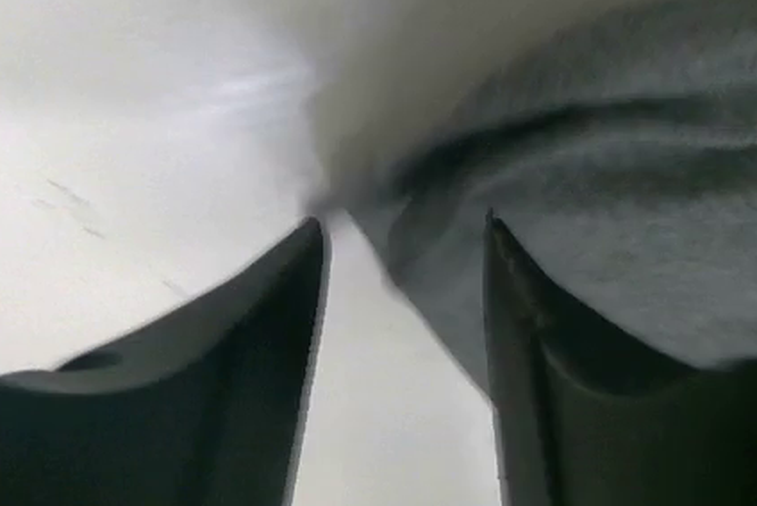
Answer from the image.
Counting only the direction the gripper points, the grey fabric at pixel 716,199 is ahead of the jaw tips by 0.8 in.
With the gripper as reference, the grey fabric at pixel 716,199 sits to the right.
